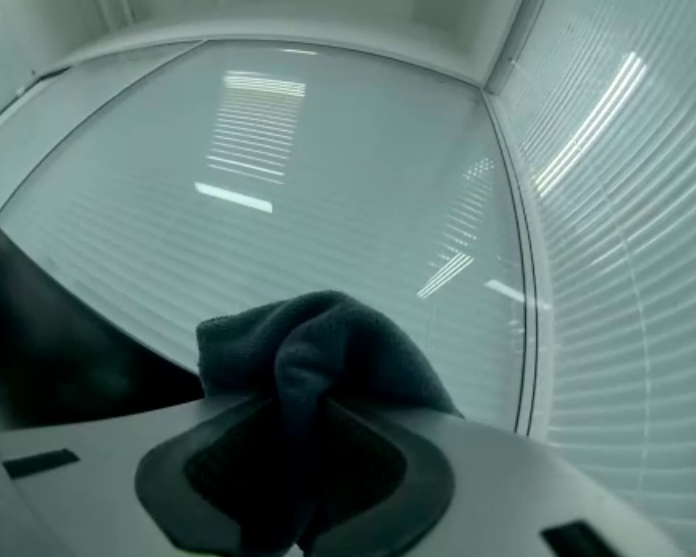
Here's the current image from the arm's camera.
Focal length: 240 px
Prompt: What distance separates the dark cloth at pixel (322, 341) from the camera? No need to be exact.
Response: ~0.09 meters.

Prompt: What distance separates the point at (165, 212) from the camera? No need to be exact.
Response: ~0.34 meters.

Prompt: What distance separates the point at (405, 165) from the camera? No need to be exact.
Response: ~0.48 meters.

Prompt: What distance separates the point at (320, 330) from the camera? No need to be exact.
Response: ~0.09 meters.

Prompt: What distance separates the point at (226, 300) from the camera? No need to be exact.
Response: ~0.30 meters.

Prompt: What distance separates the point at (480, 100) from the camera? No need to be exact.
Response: ~0.75 meters.

